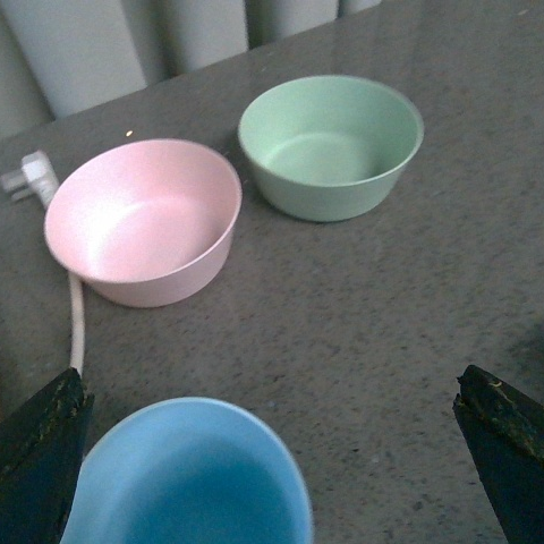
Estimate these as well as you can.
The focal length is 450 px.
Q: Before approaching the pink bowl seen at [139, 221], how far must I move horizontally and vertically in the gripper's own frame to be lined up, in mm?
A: Left 66 millimetres; down 55 millimetres
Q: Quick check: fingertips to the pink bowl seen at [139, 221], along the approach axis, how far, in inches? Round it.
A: 9 inches
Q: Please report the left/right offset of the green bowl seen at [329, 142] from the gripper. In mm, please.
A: Right 74 millimetres
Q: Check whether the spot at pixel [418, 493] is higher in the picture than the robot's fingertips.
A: No
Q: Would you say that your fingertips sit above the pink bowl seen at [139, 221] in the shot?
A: No
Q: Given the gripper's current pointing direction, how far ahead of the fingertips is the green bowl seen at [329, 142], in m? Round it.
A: 0.28 metres
